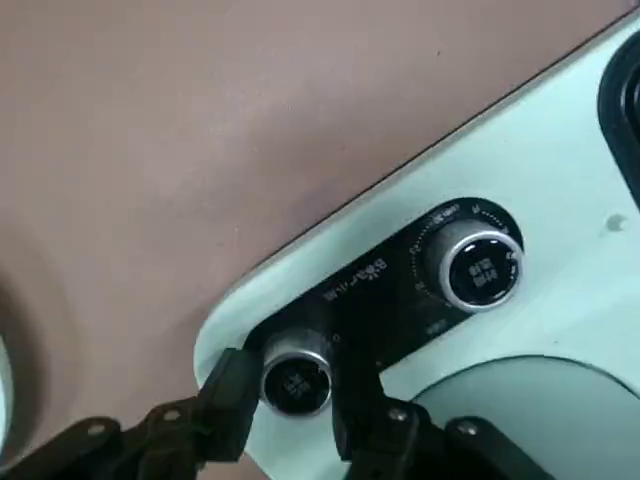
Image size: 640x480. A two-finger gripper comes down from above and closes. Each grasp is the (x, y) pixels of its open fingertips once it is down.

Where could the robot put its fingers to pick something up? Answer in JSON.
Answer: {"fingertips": [[418, 314], [509, 204]]}

